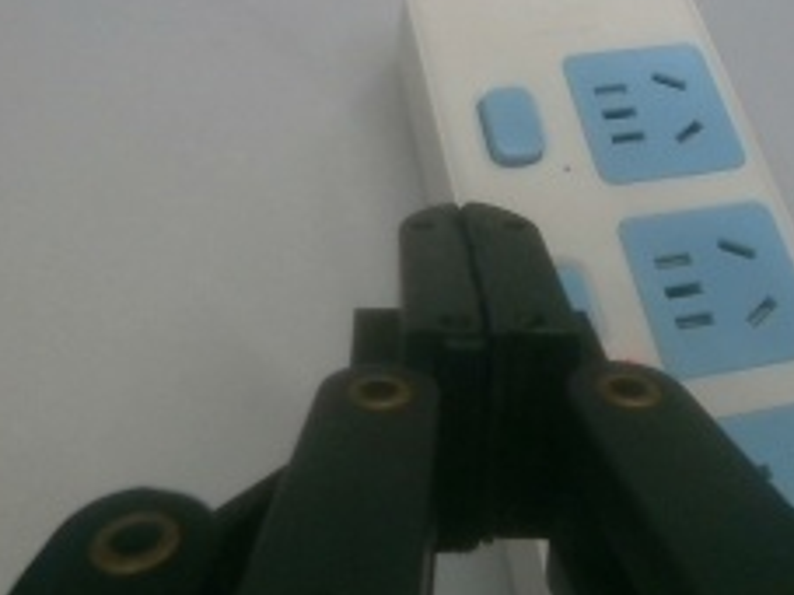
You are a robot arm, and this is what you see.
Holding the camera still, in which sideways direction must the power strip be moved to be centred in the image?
Left
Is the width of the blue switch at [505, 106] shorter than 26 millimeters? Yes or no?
Yes
